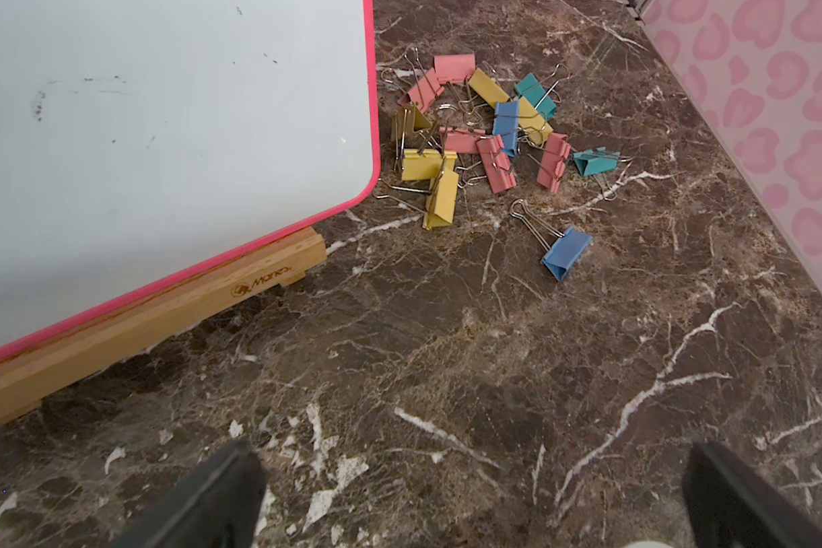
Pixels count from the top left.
- Pulling the wooden stand at (x=5, y=389) toward the side edge of the photo it's farthest from: right or left?
- Right
- Measured horizontally, which side edge of the photo is a shorter distance from the wooden stand at (x=5, y=389): right or left?
- Left
